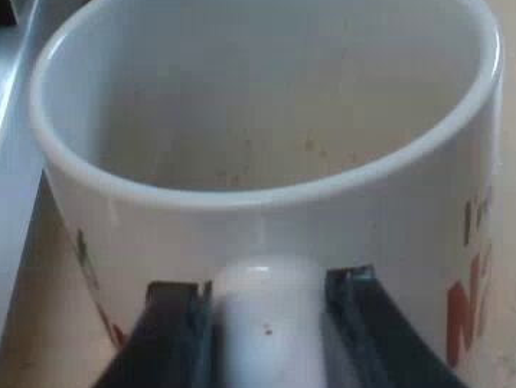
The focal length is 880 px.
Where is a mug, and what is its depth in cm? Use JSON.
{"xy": [264, 116], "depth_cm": 19.7}
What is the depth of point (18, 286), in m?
0.24
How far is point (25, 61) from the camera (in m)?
0.23
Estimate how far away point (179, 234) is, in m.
0.13
